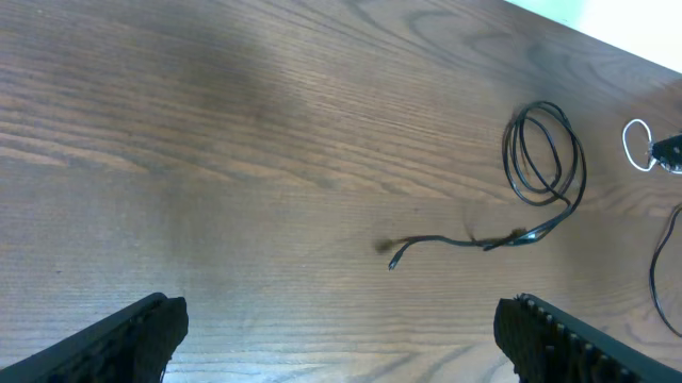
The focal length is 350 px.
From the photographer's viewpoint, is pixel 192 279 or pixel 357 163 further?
pixel 357 163

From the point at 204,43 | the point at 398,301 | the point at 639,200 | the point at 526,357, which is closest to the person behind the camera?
the point at 526,357

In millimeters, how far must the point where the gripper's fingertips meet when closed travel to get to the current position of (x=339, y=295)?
277

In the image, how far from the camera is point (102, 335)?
2.69 inches

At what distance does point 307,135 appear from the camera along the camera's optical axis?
381 mm

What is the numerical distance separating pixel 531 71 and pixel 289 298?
0.53m

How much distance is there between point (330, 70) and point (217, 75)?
0.423ft

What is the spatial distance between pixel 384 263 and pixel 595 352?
33.1 centimetres

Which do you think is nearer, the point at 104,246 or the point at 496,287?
the point at 104,246

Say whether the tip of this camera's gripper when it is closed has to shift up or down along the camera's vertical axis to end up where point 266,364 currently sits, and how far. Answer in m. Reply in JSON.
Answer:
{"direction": "down", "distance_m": 0.127}

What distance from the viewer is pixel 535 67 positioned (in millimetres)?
573

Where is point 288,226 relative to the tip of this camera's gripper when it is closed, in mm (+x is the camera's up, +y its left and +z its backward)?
(-1, 55, -259)

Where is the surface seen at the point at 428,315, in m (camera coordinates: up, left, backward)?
(-0.144, -0.099, -0.402)

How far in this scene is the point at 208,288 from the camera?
313 millimetres

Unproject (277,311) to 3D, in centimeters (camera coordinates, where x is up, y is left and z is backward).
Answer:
(-11.5, 6.4, -33.4)

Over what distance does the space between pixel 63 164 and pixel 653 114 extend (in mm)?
983

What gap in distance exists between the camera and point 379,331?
0.37 meters

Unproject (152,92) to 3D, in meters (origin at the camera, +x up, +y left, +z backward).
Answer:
(0.095, 0.180, -0.324)

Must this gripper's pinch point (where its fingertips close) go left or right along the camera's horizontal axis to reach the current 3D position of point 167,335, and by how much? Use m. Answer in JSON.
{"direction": "left", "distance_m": 0.042}

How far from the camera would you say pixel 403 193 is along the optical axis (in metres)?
0.42

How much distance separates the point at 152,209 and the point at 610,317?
0.66 meters

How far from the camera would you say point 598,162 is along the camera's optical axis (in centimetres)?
59.8

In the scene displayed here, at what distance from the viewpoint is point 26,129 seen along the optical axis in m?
0.28

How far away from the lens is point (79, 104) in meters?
0.30

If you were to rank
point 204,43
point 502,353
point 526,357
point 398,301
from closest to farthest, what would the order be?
1. point 526,357
2. point 204,43
3. point 398,301
4. point 502,353

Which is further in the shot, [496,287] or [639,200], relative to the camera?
[639,200]

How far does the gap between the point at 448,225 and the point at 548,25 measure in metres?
0.45
